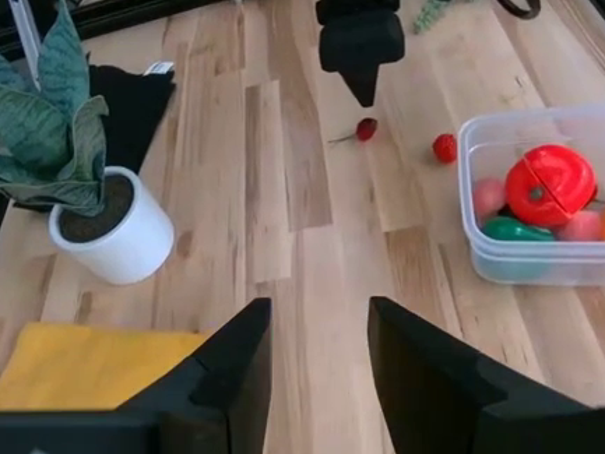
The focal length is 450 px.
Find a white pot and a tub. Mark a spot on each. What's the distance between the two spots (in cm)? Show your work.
White pot: pixel (113, 231), depth ≈ 39.7 cm
Tub: pixel (588, 196), depth ≈ 32.6 cm
Gap across the image ≈ 37.1 cm
Depth gap = 39.7 - 32.6 = 7.1 cm
Total distance = √(gap across the image² + depth gap²) = √(37.1² + 7.1²) = 37.8 cm
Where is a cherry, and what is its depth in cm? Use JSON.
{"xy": [366, 129], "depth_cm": 47.2}
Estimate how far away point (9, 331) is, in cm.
46.2
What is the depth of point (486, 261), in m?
0.322
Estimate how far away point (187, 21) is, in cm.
70.5
